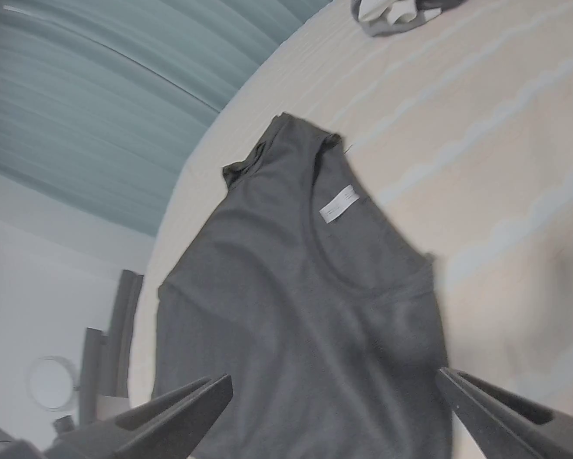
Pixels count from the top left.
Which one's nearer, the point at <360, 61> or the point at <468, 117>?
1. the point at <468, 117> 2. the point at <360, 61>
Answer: 1.
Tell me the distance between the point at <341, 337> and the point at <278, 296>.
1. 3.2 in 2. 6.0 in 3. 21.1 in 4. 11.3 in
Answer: 1.
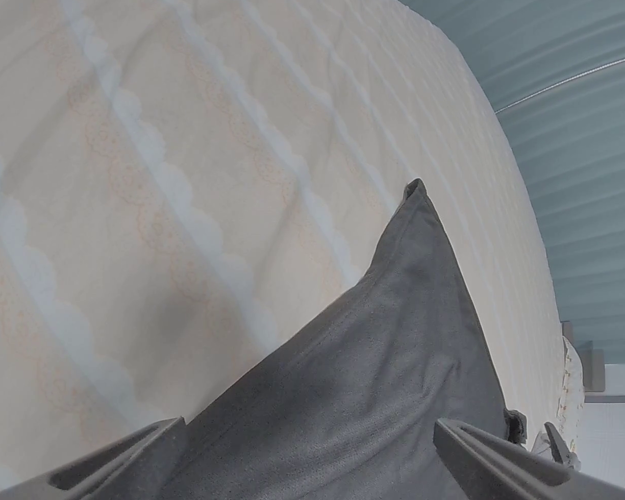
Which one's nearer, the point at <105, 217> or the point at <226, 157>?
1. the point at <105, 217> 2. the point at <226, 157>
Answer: 1.
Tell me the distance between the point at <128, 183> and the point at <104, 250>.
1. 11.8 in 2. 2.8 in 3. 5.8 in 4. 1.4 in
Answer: 4.
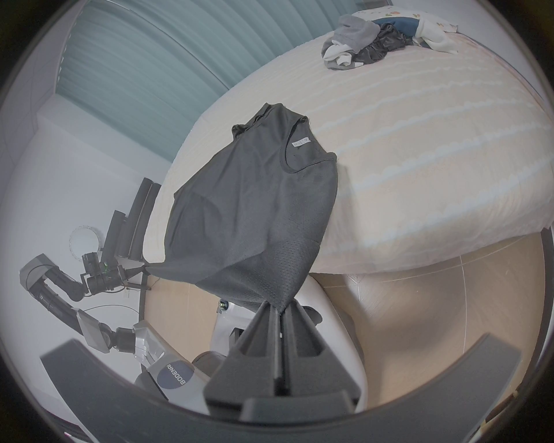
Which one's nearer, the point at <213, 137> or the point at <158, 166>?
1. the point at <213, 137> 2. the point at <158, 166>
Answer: 1.
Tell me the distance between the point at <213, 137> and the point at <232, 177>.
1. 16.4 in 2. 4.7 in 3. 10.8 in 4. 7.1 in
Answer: 1.
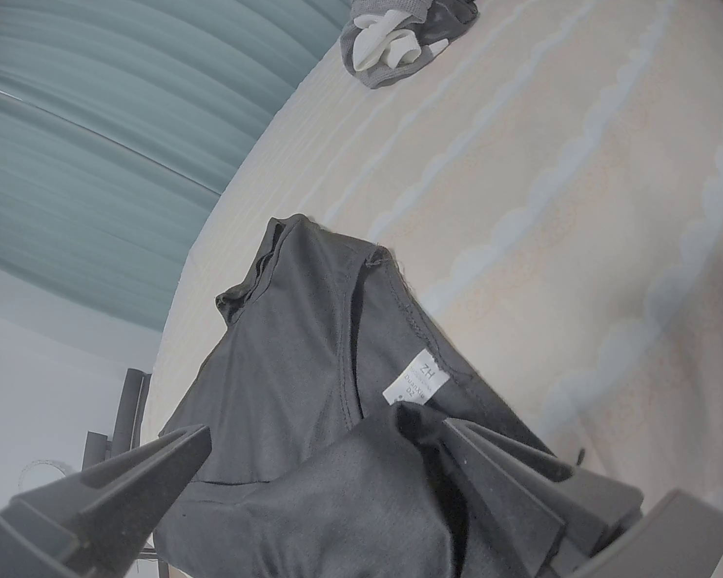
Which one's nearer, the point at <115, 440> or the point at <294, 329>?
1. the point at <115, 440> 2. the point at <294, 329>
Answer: 2.
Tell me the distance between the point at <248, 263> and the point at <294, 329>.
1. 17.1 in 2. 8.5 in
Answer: 2.
